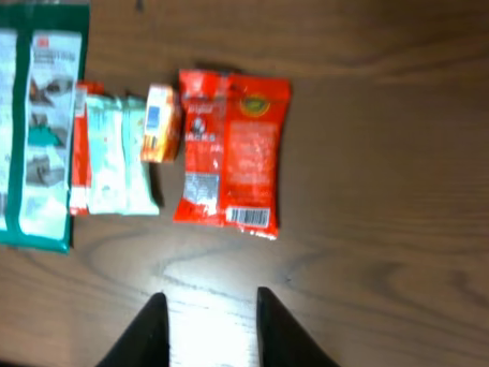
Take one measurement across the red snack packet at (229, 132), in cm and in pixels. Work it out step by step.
Real size ≈ 15.7 cm
Opposite edges: (222, 225), (235, 74)
Size in the image = sqrt((235 - 222)^2 + (225 - 74)^2) = 152 px
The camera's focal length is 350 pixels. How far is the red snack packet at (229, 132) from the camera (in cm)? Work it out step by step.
Distance = focal length * real size / size in the image = 350 * 15.7 / 152 = 36.2 cm
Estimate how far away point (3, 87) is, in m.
0.420
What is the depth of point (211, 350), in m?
0.397
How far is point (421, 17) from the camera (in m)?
0.334
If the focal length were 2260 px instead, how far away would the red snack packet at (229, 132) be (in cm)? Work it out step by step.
Distance = focal length * real size / size in the image = 2260 * 15.7 / 152 = 233.4 cm
